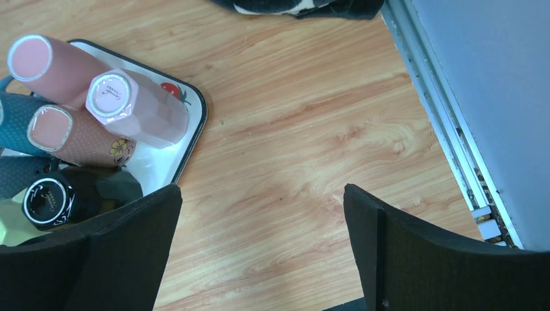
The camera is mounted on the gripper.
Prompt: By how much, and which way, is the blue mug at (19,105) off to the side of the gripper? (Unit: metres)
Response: Left by 0.296m

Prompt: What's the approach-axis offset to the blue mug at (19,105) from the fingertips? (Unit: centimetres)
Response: 17.4cm

